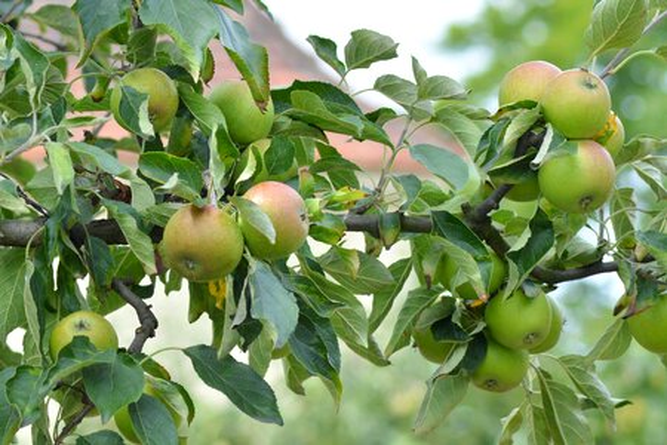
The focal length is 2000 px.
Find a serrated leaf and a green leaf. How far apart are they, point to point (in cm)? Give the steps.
Serrated leaf: at (236, 383), depth ≈ 148.6 cm
Green leaf: at (334, 117), depth ≈ 150.3 cm
Gap across the image ≈ 21.1 cm
Depth gap = 150.3 − 148.6 = 1.7 cm
Straight-line distance = √(gap across the image² + depth gap²) = √(21.1² + 1.7²) = 21.2 cm
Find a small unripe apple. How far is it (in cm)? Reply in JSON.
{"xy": [202, 244], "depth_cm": 136.4}
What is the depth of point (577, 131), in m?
1.498
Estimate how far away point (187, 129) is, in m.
1.528
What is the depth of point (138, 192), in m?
1.439
